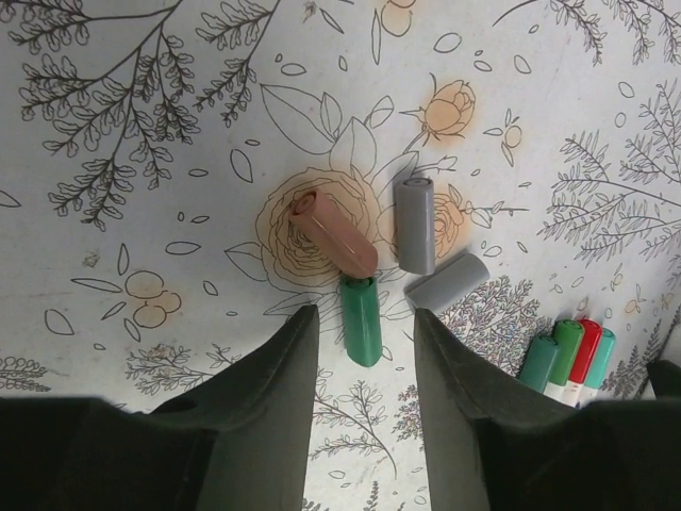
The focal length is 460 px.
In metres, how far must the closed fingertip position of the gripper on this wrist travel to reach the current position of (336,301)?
0.013

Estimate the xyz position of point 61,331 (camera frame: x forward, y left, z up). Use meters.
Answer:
(0.125, 0.073, -0.020)

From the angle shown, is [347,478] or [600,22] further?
[347,478]

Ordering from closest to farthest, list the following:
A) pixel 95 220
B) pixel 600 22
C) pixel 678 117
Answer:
pixel 95 220, pixel 600 22, pixel 678 117

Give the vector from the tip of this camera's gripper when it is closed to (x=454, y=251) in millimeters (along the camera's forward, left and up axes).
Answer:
(18, -33, 22)

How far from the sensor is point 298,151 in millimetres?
130

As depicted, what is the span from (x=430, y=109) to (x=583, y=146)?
0.242 feet

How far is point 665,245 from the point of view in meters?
0.220

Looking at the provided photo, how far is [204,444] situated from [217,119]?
0.297 feet

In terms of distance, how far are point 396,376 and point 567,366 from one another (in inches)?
3.52

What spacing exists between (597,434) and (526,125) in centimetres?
14.4

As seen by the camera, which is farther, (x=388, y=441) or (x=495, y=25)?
(x=388, y=441)

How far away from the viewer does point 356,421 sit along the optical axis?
0.181 meters

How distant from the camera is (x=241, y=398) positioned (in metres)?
0.078

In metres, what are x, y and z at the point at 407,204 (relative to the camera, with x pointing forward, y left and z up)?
(0.144, -0.021, 0.016)

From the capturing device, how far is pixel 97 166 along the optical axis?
11.3 cm

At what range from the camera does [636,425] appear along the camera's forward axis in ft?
0.104

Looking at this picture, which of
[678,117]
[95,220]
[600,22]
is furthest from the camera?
[678,117]

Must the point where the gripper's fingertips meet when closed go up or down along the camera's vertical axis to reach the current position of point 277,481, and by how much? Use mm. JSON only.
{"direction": "down", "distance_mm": 21}

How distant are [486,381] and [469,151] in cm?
9.1

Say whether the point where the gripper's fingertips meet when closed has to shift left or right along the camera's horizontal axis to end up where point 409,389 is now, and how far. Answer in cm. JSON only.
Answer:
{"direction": "right", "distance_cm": 1.9}

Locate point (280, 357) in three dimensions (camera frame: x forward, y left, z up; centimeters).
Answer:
(10.0, 1.3, -2.2)

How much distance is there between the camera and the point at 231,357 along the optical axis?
14.8cm

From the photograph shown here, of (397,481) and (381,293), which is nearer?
(381,293)

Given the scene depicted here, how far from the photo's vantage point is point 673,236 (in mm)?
220

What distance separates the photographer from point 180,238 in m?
0.127

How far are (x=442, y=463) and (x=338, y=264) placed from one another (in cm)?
6.9
